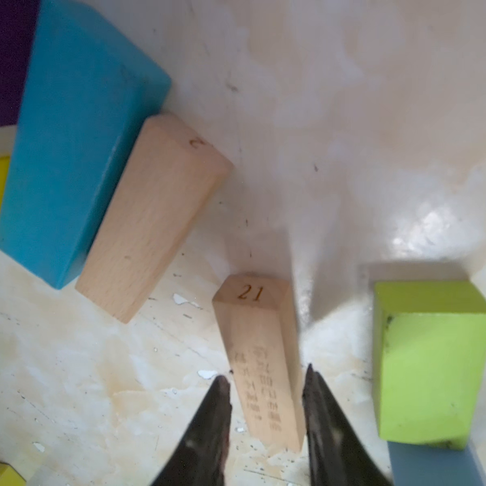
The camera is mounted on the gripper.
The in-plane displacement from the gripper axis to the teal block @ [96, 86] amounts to 0.047 m left and 0.089 m up.
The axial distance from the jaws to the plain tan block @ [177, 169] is 0.016 m.
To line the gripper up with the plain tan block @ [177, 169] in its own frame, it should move 0.027 m left and 0.069 m up.
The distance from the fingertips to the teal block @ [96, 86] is 0.102 m.
